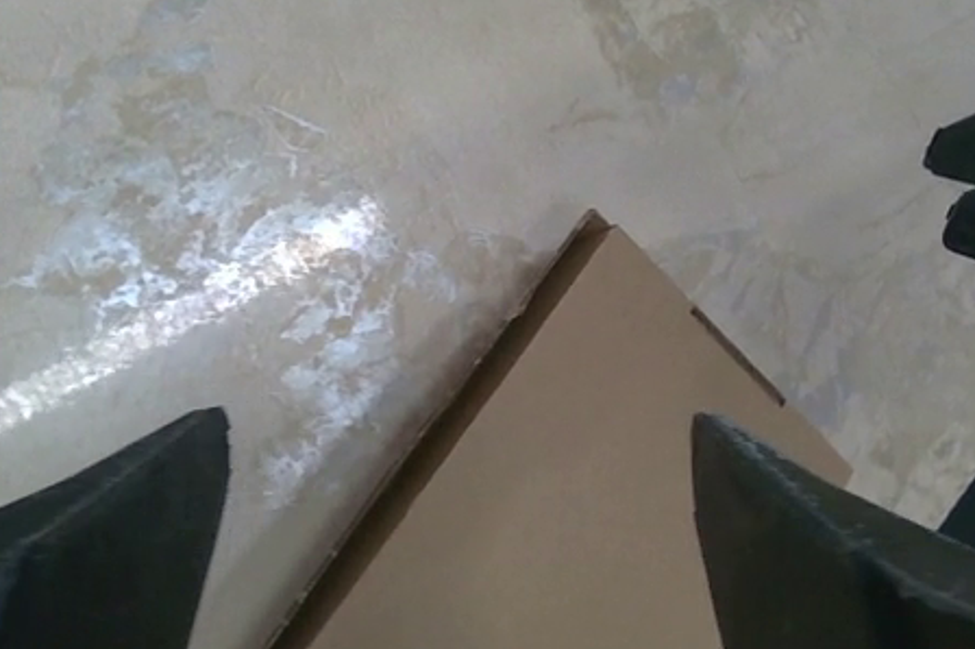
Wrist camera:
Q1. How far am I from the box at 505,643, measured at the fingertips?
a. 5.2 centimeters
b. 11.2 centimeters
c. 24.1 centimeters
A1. b.

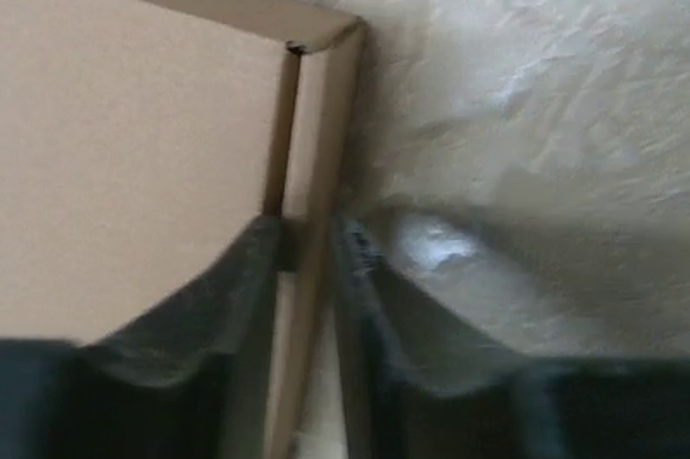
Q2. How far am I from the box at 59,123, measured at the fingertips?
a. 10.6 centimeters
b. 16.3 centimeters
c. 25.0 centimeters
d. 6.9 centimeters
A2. d.

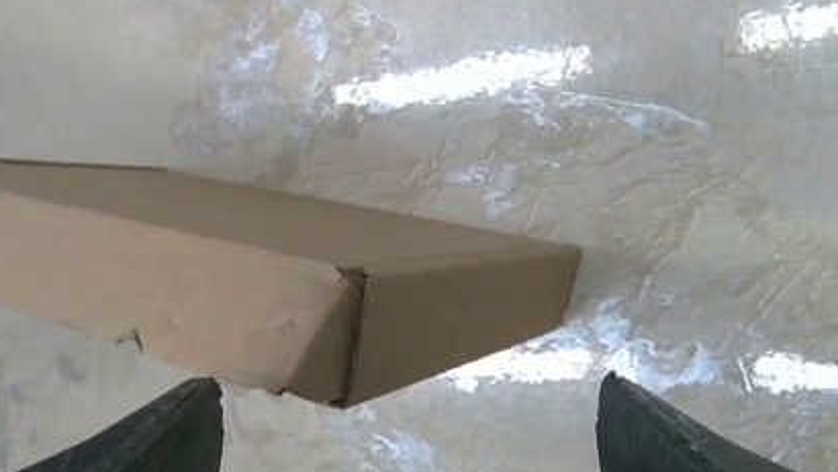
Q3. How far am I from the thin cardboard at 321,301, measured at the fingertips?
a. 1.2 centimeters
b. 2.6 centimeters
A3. b.

